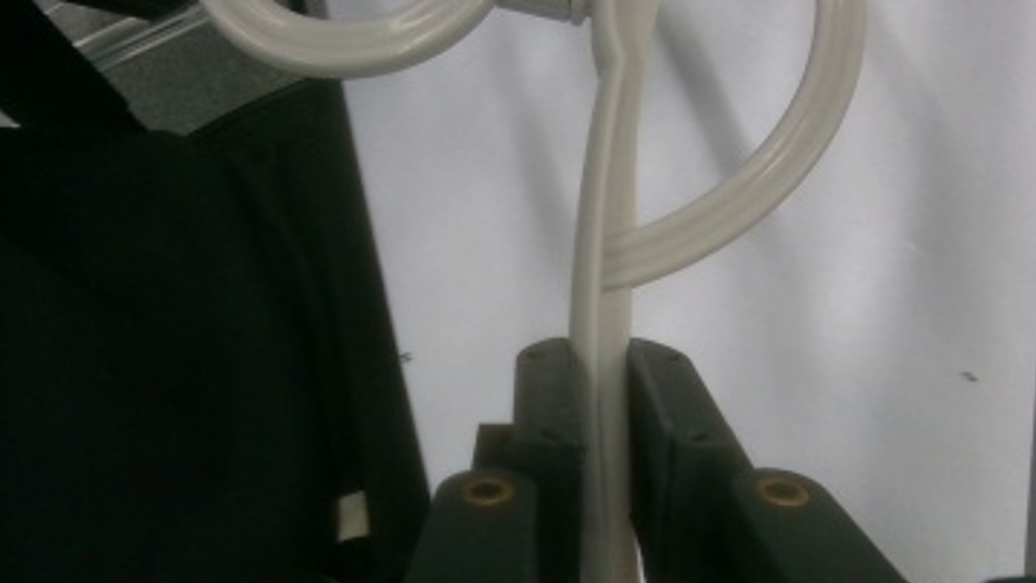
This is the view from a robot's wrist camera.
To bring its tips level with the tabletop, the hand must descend 5.9 centimeters.
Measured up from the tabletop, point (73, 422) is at 0.0 centimeters.
